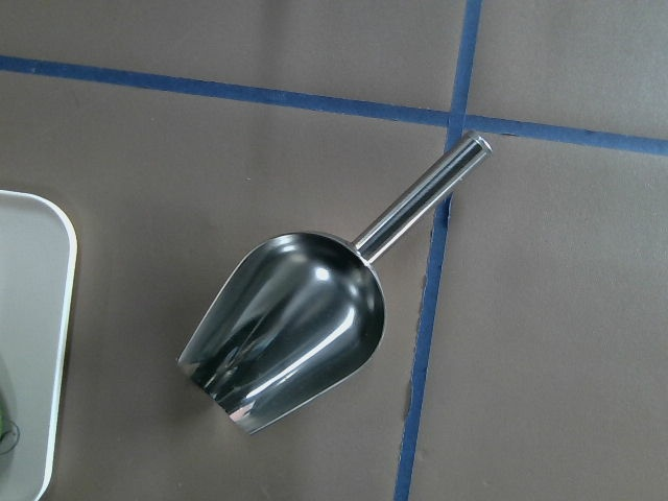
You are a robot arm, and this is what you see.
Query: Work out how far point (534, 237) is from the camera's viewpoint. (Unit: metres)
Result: Around 0.326 m.
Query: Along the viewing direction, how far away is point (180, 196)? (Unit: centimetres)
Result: It's 33.0 cm away.
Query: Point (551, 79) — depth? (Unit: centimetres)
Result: 32.0 cm or so.
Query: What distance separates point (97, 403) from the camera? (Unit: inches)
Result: Looks like 13.3 in.
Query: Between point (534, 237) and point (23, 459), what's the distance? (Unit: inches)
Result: About 15.2 in.
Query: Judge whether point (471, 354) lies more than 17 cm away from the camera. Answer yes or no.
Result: yes
